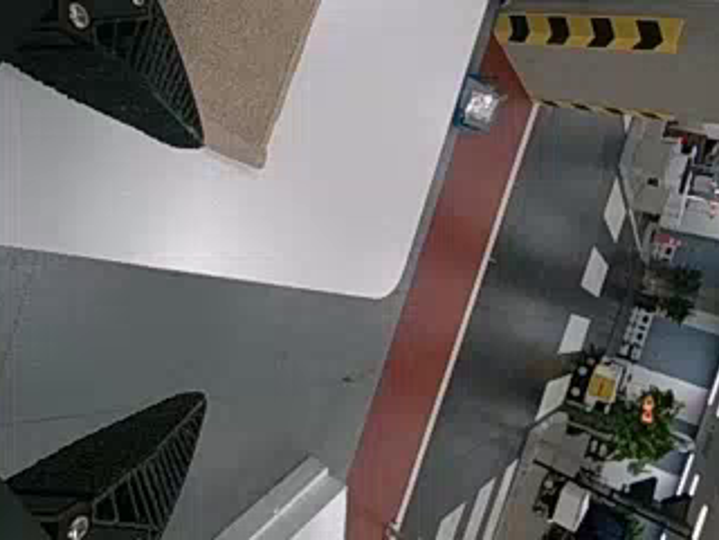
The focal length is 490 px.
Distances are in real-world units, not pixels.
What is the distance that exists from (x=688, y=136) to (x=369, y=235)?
9185mm

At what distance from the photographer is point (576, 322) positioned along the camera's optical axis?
6559 mm

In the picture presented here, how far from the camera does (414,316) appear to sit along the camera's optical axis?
8.165 ft

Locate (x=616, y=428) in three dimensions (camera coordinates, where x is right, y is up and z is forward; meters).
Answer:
(4.349, -2.684, 7.895)

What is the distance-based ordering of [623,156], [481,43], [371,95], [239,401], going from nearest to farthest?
[371,95] < [239,401] < [481,43] < [623,156]

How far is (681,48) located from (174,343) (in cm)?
221.8

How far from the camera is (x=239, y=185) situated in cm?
34.7

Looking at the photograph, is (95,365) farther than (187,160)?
Yes

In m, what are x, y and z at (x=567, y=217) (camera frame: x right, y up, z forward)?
(2.006, 0.509, 4.555)

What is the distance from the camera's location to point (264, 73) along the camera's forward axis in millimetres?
334

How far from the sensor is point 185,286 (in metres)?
1.331

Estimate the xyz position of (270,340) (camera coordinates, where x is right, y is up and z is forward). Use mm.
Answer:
(-294, -237, 1665)

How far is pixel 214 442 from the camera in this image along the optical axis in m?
1.580

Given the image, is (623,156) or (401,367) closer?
(401,367)

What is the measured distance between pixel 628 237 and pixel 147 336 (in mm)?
8734

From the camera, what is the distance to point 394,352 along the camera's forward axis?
2413 millimetres

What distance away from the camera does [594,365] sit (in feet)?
26.534

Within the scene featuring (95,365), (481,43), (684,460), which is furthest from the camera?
(684,460)

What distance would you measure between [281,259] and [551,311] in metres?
5.236

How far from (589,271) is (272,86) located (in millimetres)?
6760

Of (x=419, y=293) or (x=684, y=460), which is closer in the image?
(x=419, y=293)

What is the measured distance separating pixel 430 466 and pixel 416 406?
0.765m

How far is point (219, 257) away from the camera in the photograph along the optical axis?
1.153 feet
